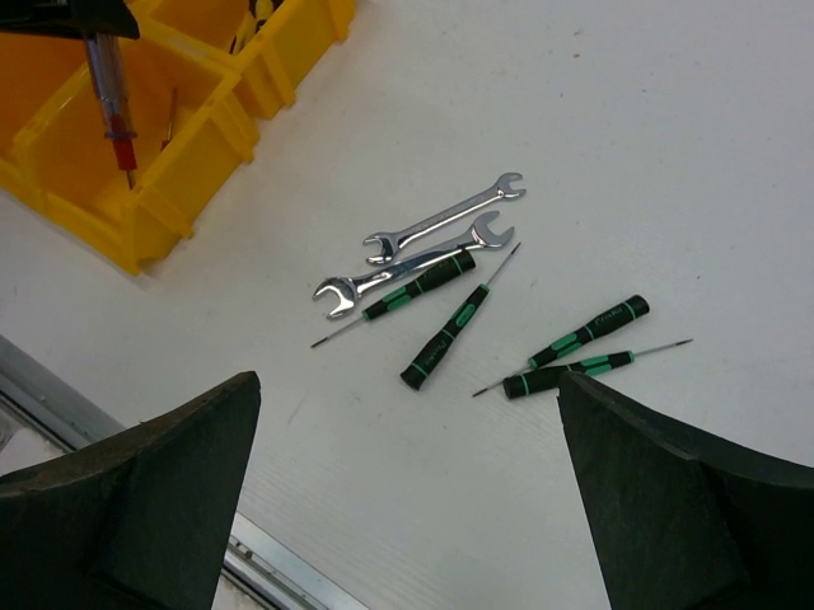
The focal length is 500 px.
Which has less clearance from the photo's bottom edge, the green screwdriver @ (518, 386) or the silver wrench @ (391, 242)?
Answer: The green screwdriver
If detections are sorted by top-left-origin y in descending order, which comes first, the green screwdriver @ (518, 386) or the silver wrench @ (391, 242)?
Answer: The green screwdriver
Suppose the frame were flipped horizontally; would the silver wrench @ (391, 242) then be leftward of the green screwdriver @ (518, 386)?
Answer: No
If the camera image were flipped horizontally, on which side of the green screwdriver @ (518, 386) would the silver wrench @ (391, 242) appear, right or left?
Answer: Right
